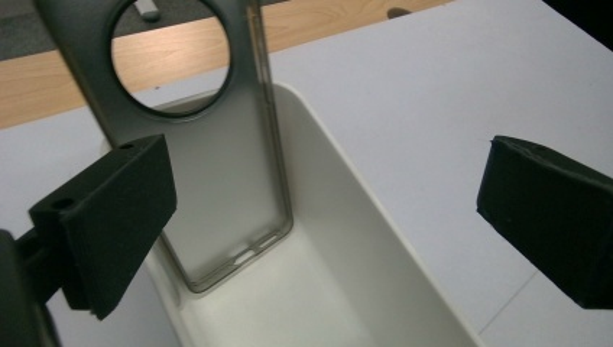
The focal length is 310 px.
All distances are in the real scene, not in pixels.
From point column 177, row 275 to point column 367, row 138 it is 19 cm.
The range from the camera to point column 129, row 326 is 18 cm.
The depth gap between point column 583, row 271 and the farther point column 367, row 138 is 22 cm.
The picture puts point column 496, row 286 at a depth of 24 cm.
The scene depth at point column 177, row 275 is 19 cm.
